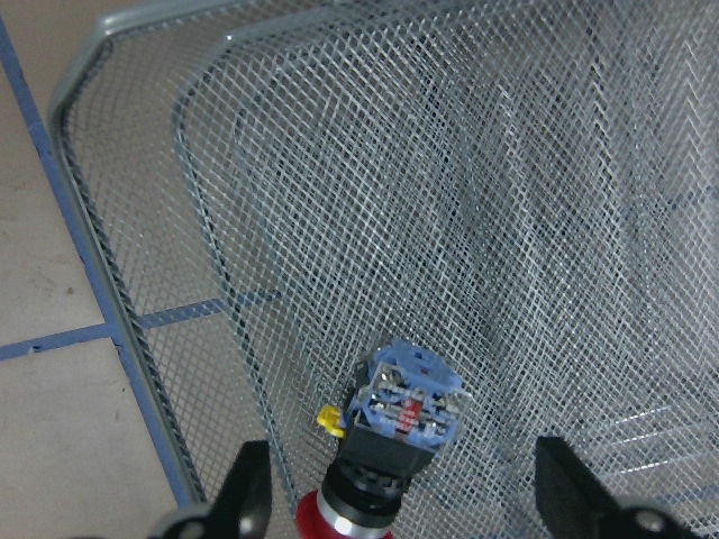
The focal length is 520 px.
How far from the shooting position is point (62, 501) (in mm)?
388

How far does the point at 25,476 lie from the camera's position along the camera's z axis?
15.01 inches

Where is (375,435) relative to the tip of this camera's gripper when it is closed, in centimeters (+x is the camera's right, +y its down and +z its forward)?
(-0.6, 1.3, 6.5)

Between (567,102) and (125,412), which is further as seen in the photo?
(125,412)

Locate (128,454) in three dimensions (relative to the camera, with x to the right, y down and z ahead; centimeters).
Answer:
(-17.3, 13.8, 37.9)

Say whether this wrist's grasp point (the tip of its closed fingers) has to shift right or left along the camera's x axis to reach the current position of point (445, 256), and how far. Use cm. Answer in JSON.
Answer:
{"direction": "right", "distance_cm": 3.7}

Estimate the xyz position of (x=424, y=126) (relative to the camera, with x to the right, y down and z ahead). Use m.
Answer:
(0.033, -0.080, 0.297)

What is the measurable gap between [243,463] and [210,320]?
0.754 ft

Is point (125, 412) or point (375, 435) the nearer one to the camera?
point (375, 435)

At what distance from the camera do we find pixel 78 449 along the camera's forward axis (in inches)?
14.82

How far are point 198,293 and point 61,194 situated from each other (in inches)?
4.07

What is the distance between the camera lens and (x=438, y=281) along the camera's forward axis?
12.23 inches

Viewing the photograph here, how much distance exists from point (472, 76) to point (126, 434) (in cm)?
33.6

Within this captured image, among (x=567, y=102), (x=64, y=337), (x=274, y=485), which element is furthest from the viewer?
(x=274, y=485)

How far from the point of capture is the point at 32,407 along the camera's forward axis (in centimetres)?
36.5

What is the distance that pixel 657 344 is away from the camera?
324 millimetres

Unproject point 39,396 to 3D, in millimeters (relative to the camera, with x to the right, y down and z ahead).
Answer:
(-229, 92, 363)

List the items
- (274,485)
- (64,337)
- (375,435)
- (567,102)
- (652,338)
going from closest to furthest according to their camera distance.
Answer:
(375,435)
(567,102)
(652,338)
(64,337)
(274,485)

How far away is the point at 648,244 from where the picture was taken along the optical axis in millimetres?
317

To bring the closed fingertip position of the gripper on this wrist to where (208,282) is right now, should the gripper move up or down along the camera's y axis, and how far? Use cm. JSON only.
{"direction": "up", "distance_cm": 4.9}

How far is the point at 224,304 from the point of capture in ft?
1.14

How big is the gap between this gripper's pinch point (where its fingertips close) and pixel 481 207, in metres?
0.18

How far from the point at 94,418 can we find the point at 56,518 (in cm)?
9.6

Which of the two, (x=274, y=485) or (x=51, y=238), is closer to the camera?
(x=51, y=238)

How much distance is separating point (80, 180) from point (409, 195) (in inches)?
7.06

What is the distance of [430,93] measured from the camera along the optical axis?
0.962 feet

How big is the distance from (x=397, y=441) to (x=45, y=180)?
0.27 metres
